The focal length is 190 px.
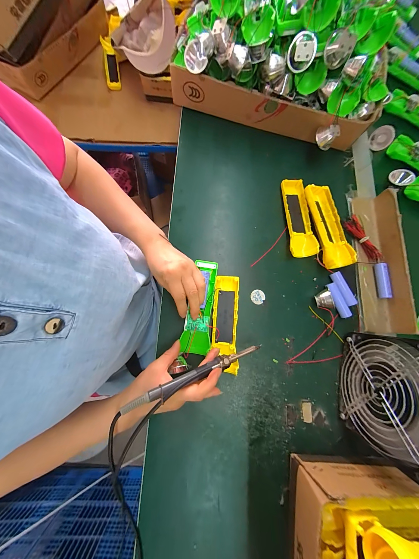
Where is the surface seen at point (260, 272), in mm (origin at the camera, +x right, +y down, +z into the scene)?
(99, -14, 365)

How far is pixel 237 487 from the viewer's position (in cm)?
29.3

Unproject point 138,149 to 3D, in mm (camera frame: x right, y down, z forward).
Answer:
(-241, -443, 643)

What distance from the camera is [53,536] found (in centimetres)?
60.6

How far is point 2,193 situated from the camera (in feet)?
0.444

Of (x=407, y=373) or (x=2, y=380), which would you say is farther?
(x=407, y=373)

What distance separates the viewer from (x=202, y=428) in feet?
1.009

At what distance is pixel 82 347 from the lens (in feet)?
0.621

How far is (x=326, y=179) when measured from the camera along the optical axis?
1.340 ft

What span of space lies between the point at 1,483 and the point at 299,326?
18.08 inches

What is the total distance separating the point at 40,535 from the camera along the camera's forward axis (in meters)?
0.609

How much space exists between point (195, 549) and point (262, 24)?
0.813 m

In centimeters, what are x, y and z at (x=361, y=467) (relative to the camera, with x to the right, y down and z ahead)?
(21.9, 27.2, 27.2)

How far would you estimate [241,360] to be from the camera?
0.333 metres

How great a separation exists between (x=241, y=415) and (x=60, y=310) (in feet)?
1.012

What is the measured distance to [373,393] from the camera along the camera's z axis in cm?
26.3

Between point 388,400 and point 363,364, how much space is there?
0.053 metres

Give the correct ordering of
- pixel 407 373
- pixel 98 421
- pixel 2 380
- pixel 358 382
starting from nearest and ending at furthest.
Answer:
pixel 2 380 < pixel 407 373 < pixel 98 421 < pixel 358 382

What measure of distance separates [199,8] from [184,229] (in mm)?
405

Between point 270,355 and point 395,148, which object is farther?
point 395,148

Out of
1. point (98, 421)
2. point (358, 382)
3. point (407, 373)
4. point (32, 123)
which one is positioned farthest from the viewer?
point (358, 382)

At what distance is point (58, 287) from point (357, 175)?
1.877 feet
